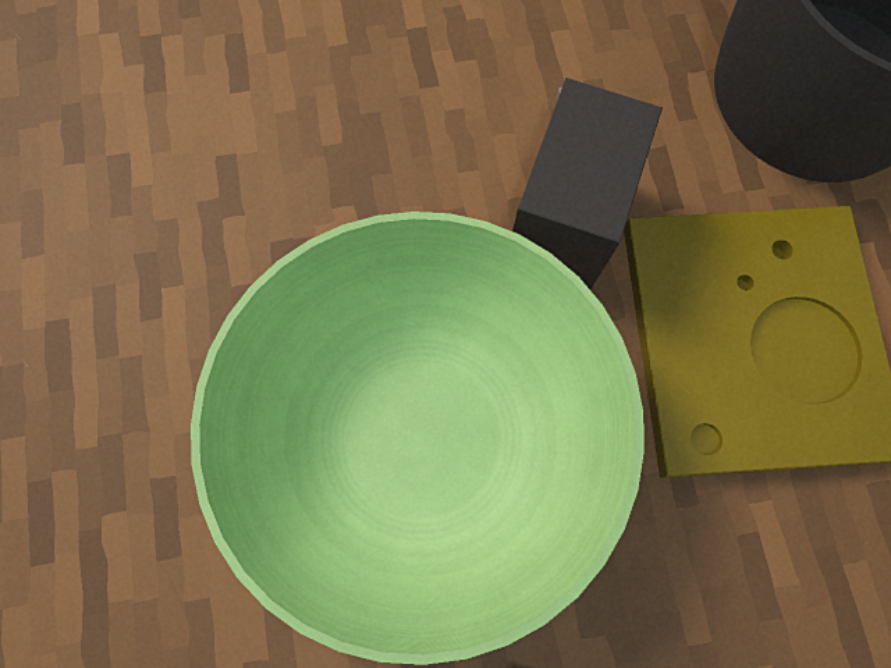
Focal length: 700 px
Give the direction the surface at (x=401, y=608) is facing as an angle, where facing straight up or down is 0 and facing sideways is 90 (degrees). 55°.
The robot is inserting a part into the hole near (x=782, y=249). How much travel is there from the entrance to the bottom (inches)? 0.3 inches.
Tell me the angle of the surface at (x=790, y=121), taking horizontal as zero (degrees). 85°.
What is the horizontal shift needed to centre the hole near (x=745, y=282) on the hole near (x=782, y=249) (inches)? 0.9 inches.
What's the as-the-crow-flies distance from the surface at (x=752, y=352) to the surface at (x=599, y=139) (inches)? 4.5 inches.
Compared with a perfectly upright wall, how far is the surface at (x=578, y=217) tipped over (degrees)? 90°.
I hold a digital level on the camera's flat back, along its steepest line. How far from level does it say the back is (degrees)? 16°.
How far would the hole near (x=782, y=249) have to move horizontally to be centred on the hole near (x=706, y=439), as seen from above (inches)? 3.7 inches.
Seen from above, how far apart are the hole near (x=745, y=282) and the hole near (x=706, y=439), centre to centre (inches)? 2.9 inches.
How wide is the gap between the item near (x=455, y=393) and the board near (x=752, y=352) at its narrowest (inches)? 1.4 inches.
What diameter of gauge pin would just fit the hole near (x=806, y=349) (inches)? 1.9 inches.
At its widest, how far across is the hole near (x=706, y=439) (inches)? 0.5 inches.
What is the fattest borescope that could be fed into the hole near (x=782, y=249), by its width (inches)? 0.4 inches.
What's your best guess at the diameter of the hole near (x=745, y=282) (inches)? 0.3 inches.
